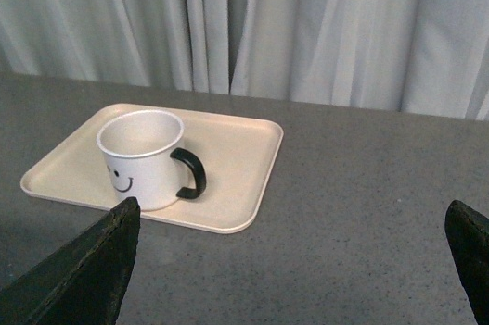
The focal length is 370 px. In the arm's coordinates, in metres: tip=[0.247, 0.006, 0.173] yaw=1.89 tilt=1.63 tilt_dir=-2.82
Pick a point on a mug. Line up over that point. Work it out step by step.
Mug: pixel (149, 164)
Spot straight below the gripper: below the image
Gap right in the image ~ -0.129 m
Gap up in the image ~ 0.243 m
Image right, in the arm's axes = (cos(yaw), sin(yaw)) = (cos(1.89), sin(1.89)) = (-0.314, 0.949)
Image up, in the arm's axes = (-sin(yaw), cos(yaw)) = (-0.949, -0.314)
Move = gap right * image right + gap up * image up = -0.129 * (-0.314, 0.949) + 0.243 * (-0.949, -0.314) = (-0.190, -0.199) m
Target = tip + move = (0.247, 0.006) + (-0.190, -0.199) = (0.057, -0.193) m
Distance to move = sqrt((-0.190)**2 + (-0.199)**2) = 0.275 m
Lined up before moving (within 0.02 m)? 0.275 >= 0.02, so no
